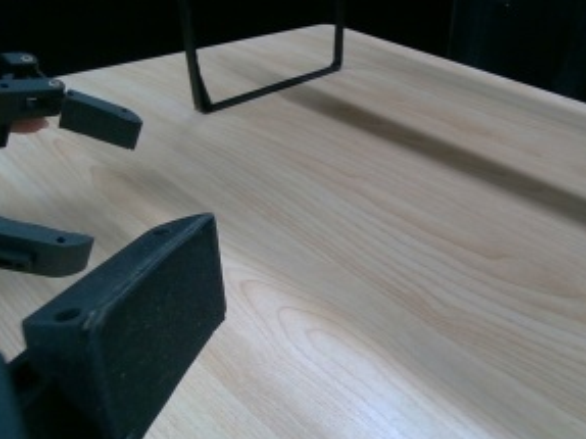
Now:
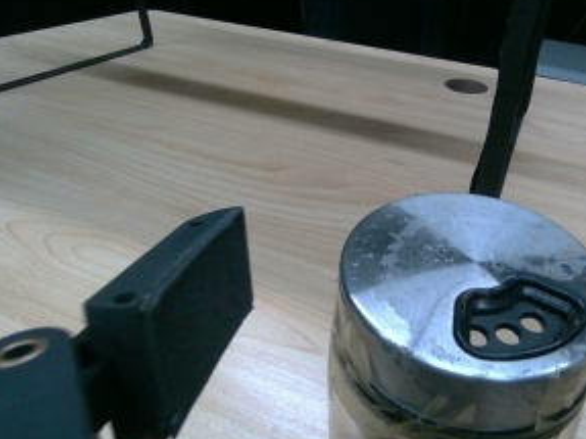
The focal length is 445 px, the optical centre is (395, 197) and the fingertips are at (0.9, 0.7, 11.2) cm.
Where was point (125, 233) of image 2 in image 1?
[353, 321]
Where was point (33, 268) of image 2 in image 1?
[272, 352]
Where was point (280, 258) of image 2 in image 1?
[528, 396]
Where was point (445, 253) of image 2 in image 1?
out of view
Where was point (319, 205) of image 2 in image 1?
[555, 320]
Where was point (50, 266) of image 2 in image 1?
[287, 352]
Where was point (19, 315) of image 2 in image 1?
[268, 417]
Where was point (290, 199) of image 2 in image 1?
[521, 304]
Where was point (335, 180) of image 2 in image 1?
[565, 286]
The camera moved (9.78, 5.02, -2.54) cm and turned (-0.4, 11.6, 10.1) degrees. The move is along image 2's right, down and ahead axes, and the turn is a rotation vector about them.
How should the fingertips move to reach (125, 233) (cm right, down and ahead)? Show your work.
Match in image 1: (353, 321)
Lens distortion: small
With the camera's turn undone = (353, 321) rotated by (0.4, -11.6, -10.1) degrees = (283, 336)
Shift in x = 283 − 125 = 158 px
Pixels from centre = 283 − 395 = -112 px
Depth = (focal length × move right − pixels from centre × move ahead) / shift = (445 × 9.78 − (-112) × (-2.54)) / 158 = (4352.1 − 284.48) / 158 = 4067.62 / 158 = 25.7 cm
Right of the camera = (x − centre x) × depth / focal length = (125 − 395) × 25.7 / 445 = -15.6 cm
Down from the camera = (y − centre y) × depth / focal length = (233 − 197) × 25.7 / 445 = 2.1 cm
Offset = (right, down, depth) − fingertips = (-15.6, 2.1, 25.7) − (0.9, 0.7, 11.2) = (-16.5, 1.4, 14.5) cm
Would closing now pinch that exact spot? no
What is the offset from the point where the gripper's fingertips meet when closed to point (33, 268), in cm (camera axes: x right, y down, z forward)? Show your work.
Match in image 1: (272, 352)
Lens distortion: small
With the camera's turn undone = (272, 352) rotated by (0.4, -11.6, -10.1) degrees = (201, 389)
Shift in x = 201 − 33 = 168 px
Pixels from centre = 201 − 395 = -194 px
Depth = (focal length × move right − pixels from centre × move ahead) / shift = (445 × 9.78 − (-194) × (-2.54)) / 168 = (4352.1 − 492.76) / 168 = 3859.34 / 168 = 23.0 cm
Right of the camera ≈ -18.9 cm
Down from the camera ≈ 3.7 cm
Offset = (right, down, depth) − fingertips = (-18.9, 3.7, 23.0) − (0.9, 0.7, 11.2) = (-19.8, 3.0, 11.8) cm
Would closing now pinch that exact spot? no
